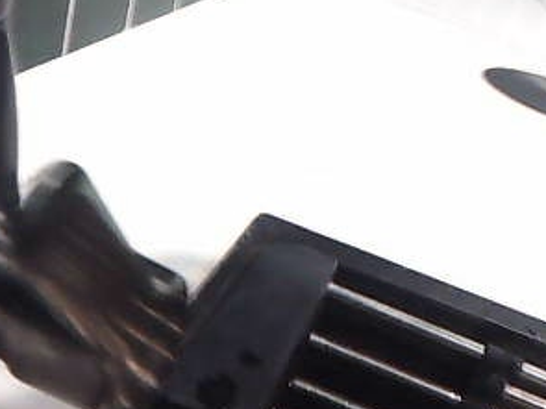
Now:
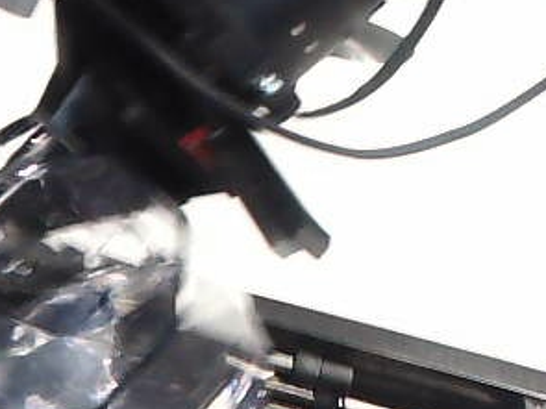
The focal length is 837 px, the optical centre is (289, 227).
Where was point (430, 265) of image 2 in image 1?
out of view
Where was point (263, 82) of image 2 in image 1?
out of view
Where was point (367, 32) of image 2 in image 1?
out of view
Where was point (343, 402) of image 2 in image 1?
out of view
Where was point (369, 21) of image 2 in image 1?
out of view
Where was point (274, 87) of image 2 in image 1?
out of view
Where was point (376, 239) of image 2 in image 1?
out of view
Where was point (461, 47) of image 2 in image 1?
out of view
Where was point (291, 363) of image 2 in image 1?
out of view
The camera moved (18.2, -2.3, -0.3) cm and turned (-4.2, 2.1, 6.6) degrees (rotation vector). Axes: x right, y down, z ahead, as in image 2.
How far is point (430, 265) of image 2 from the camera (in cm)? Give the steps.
In image 1: out of view, so can't triangulate
Estimated depth ≈ 53.4 cm
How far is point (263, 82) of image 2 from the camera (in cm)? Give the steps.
In image 1: out of view, so can't triangulate
Estimated depth ≈ 25.4 cm
